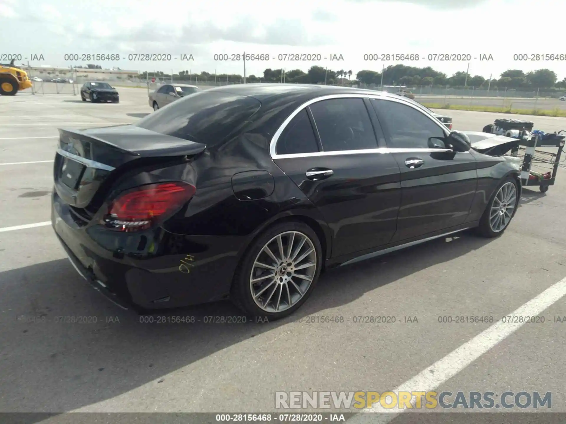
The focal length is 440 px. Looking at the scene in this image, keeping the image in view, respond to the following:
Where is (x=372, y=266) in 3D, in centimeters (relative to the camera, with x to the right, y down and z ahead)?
(91, 55, 452)

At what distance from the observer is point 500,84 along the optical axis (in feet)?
233

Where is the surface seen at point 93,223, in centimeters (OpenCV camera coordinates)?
(-121, 7, 284)

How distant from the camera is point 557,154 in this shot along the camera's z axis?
7.48 meters

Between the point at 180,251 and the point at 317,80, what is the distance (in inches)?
521

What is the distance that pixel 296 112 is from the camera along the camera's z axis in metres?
3.46

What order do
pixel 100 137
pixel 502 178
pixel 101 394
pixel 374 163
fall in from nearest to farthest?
pixel 101 394
pixel 100 137
pixel 374 163
pixel 502 178

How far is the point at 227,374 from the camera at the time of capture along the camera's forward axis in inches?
109

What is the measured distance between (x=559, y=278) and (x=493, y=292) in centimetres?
86

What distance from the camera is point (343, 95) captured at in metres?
3.86

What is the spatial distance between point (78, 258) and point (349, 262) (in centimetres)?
213

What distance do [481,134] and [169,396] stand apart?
5.66m

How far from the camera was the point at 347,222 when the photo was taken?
11.9 ft

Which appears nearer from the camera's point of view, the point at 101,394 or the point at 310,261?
the point at 101,394

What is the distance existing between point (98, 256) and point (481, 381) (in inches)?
100

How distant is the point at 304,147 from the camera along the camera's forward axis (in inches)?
135

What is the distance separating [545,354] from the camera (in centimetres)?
315

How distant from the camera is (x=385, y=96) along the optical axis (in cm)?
421

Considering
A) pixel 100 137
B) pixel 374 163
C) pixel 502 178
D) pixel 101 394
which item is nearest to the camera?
pixel 101 394

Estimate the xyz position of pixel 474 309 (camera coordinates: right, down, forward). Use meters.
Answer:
(1.61, 0.82, 3.73)

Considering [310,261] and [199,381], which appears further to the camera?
[310,261]

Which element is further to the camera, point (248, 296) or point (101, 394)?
point (248, 296)

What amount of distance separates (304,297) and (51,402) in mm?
1839
